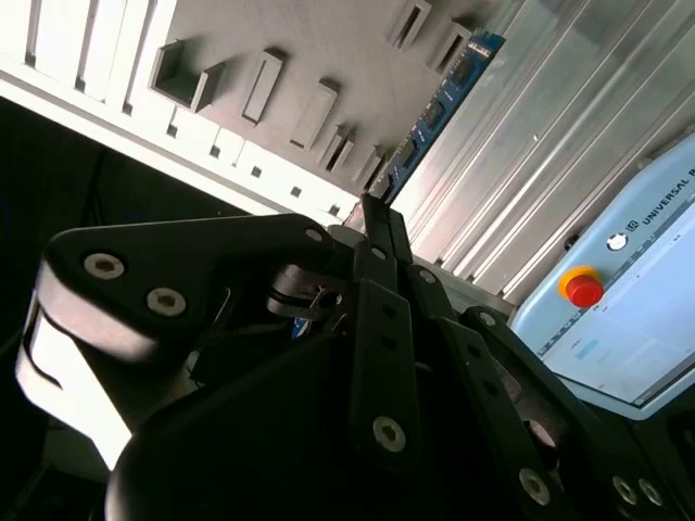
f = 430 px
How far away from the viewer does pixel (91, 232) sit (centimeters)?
7.9 cm
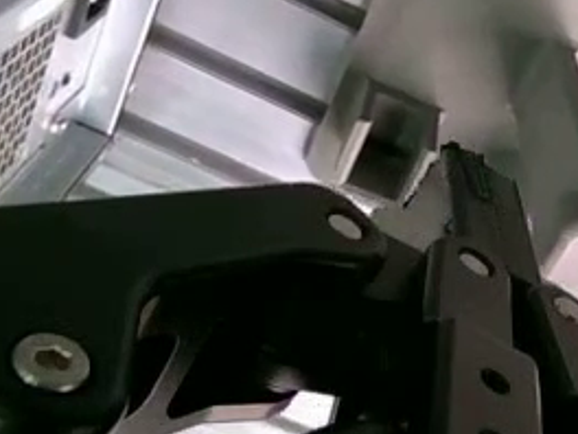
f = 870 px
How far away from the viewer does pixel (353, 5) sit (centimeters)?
32.3 cm
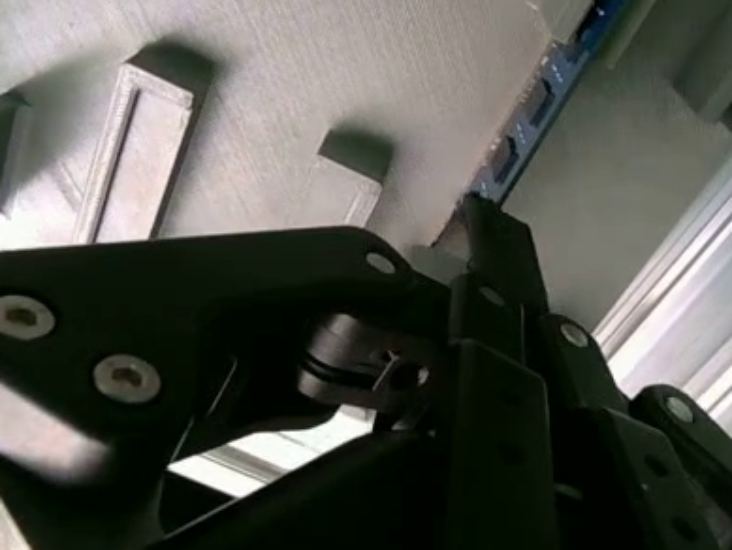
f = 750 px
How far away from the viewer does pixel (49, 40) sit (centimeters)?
18.2 cm
